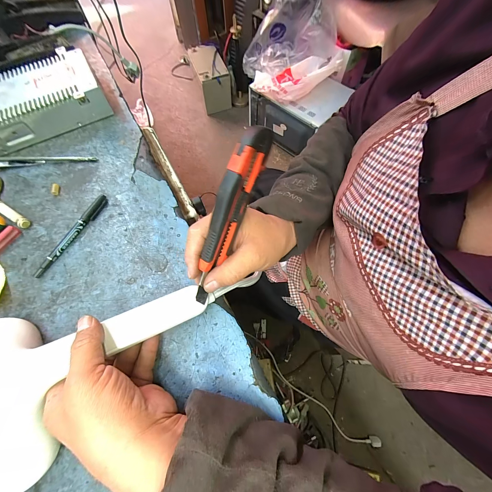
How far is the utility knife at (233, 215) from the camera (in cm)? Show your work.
Edges: (263, 127), (196, 299)
Actual size parallel to the image plane ≈ 17.8 cm
Size in the image = √((263 - 196)² + (299 - 127)²) = 185 px
Focal length ≈ 240 px
Depth = focal length · actual size / size in the image = 240 · 17.8 / 185 = 23.1 cm
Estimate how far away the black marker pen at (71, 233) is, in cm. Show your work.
Edges: (106, 196), (34, 277)
Actual size parallel to the image plane ≈ 14.7 cm
Size in the image = √((106 - 34)² + (277 - 196)²) = 108 px
Depth = focal length · actual size / size in the image = 240 · 14.7 / 108 = 32.7 cm
